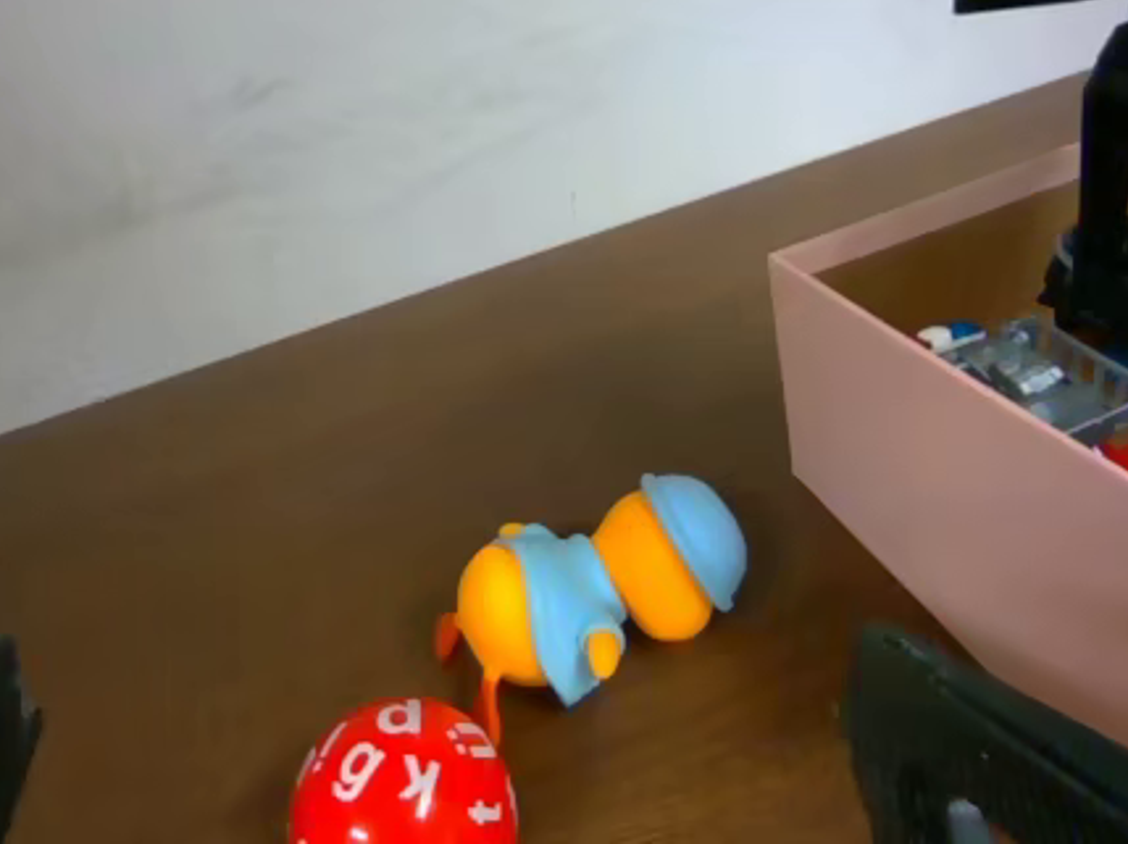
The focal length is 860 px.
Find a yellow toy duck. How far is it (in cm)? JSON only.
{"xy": [556, 590], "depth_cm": 28.7}
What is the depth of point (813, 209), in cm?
56.1
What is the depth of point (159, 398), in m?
0.612
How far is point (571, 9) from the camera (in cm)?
56.3
